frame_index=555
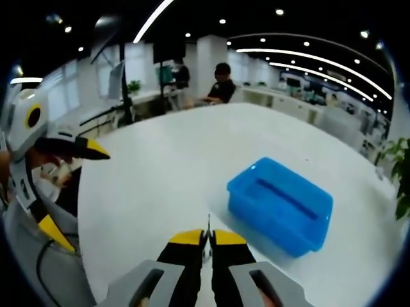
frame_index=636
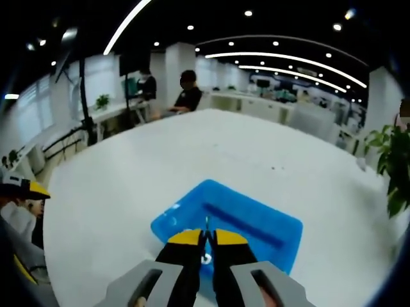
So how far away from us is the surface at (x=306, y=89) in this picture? 3.2m.
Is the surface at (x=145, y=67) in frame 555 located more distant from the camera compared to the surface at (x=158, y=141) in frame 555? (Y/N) Y.
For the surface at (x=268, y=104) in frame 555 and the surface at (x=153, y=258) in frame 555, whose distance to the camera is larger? The surface at (x=268, y=104) in frame 555.
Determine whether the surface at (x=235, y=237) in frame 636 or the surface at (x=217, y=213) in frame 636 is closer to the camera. The surface at (x=235, y=237) in frame 636.
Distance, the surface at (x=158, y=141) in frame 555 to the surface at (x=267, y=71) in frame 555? 5.6m.
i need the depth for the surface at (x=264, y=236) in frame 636 0.2m.
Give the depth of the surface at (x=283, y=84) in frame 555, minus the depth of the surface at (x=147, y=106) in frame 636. 1.6m.
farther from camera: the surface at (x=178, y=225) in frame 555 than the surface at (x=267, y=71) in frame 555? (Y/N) N.
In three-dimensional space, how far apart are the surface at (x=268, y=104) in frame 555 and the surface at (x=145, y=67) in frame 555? 3.6m.
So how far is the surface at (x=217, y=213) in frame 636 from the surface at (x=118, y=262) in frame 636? 0.2m.
